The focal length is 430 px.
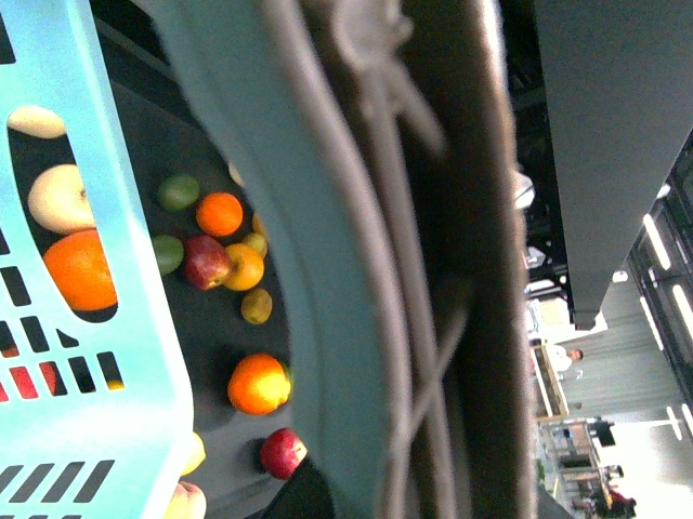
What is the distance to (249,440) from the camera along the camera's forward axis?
0.716 meters

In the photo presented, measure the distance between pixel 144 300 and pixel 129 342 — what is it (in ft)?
0.089

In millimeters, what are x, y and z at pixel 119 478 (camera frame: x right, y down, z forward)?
(-113, 107, 213)

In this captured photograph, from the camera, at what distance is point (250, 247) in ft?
2.502

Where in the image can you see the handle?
[433, 269]

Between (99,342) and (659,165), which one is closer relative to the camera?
(99,342)

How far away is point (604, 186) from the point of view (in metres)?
0.461

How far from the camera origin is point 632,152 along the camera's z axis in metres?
0.378

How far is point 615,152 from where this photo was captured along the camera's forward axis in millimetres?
379

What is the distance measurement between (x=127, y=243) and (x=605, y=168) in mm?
421

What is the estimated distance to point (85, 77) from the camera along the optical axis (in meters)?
0.176

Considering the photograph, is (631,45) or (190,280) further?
(190,280)

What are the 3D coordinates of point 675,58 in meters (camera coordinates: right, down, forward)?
(0.196, -0.122, 0.255)

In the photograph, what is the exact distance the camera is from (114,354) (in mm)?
225

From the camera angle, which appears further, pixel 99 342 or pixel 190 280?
pixel 190 280

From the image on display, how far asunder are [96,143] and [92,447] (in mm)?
159

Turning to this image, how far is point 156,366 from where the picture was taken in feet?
0.726

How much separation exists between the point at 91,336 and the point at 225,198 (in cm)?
54.3
